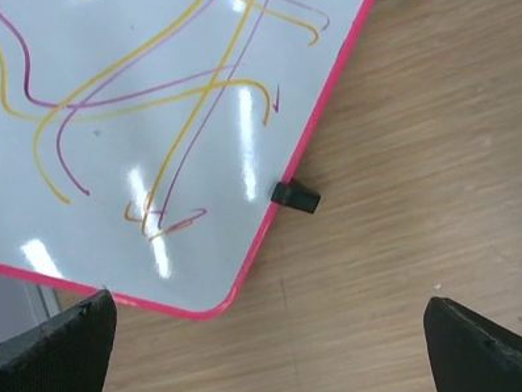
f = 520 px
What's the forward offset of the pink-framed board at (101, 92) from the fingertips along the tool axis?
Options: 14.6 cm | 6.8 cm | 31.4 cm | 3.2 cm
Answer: 14.6 cm
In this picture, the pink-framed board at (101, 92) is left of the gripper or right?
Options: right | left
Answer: left
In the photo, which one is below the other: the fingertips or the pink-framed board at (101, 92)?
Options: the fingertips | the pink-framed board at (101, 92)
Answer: the fingertips
